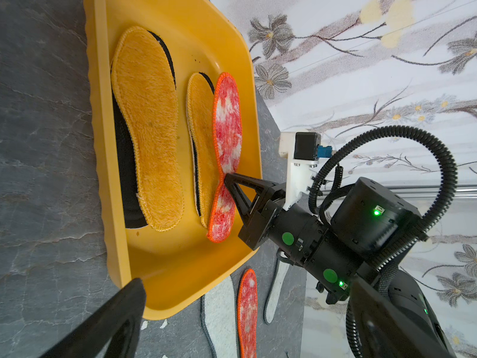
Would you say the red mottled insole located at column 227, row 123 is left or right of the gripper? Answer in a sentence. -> Horizontally, the red mottled insole located at column 227, row 123 is offset from the gripper to the left.
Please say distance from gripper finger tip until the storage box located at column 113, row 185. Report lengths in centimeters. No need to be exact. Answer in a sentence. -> The straight-line distance between the gripper tips and the storage box located at column 113, row 185 is 14 centimeters.
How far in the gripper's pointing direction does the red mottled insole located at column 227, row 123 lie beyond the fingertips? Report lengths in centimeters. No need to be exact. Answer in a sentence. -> The along-axis distance from the fingertips to the red mottled insole located at column 227, row 123 works out to 23 centimeters.
